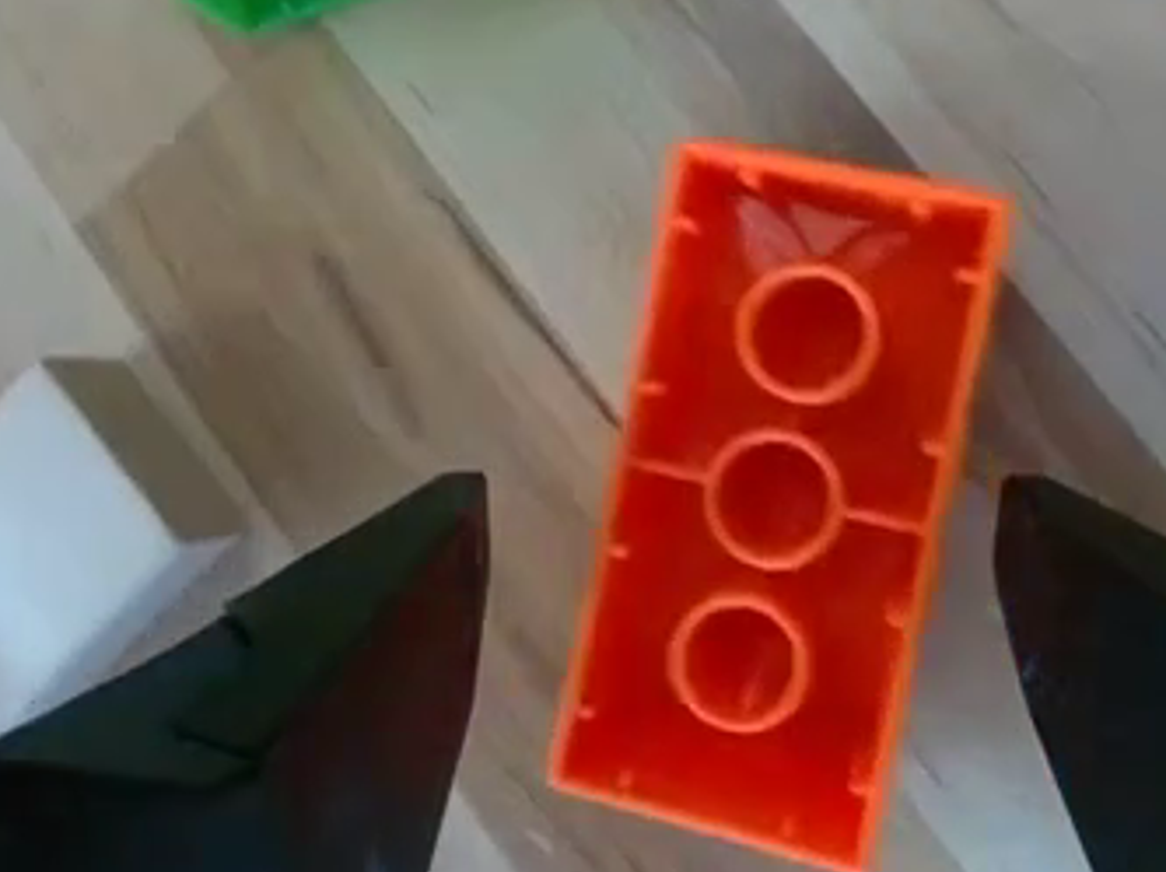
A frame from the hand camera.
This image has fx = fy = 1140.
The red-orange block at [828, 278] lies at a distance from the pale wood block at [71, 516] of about 9.1 centimeters.
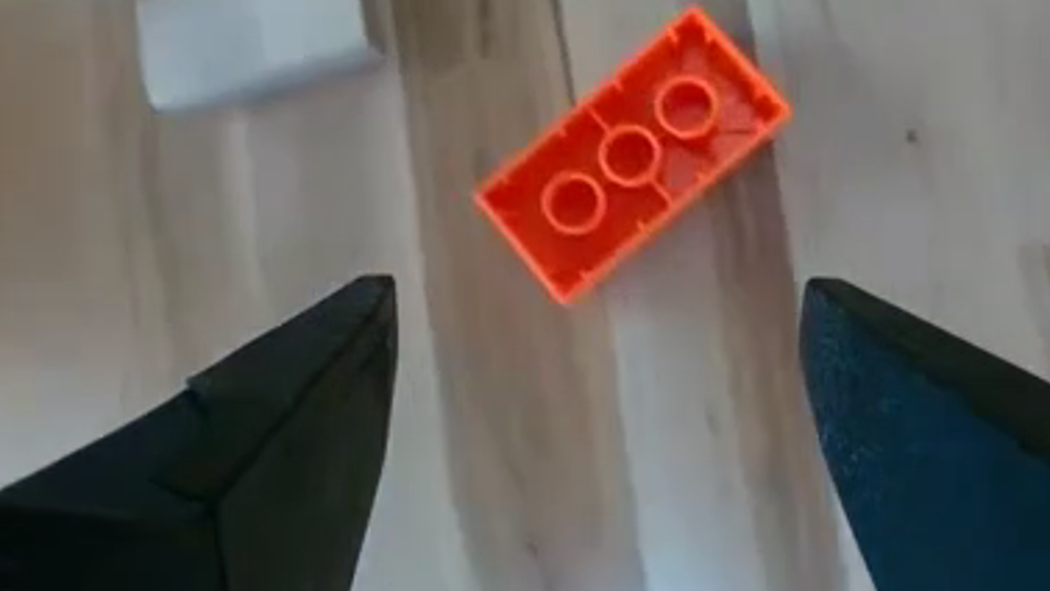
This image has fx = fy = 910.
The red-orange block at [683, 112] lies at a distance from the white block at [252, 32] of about 10.9 centimeters.
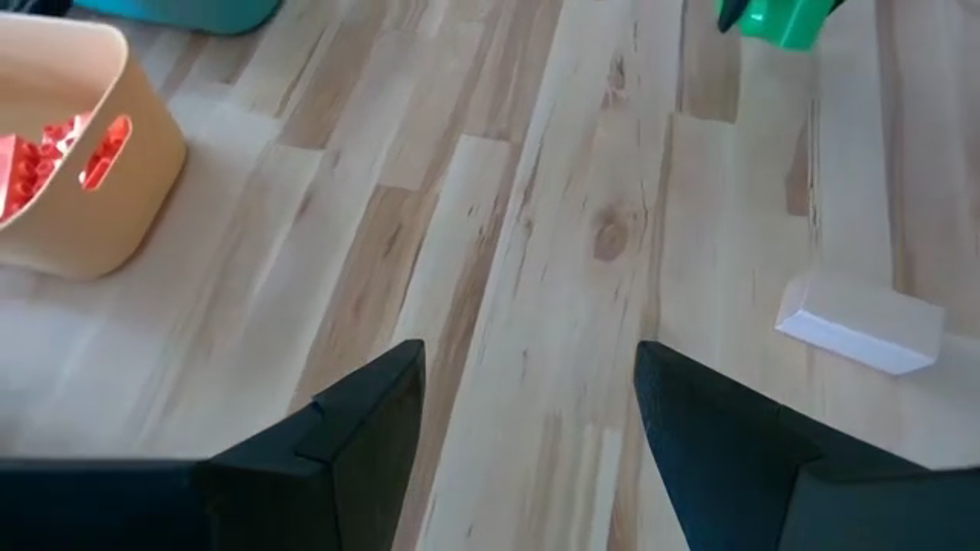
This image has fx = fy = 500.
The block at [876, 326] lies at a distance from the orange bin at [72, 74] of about 49.4 centimeters.
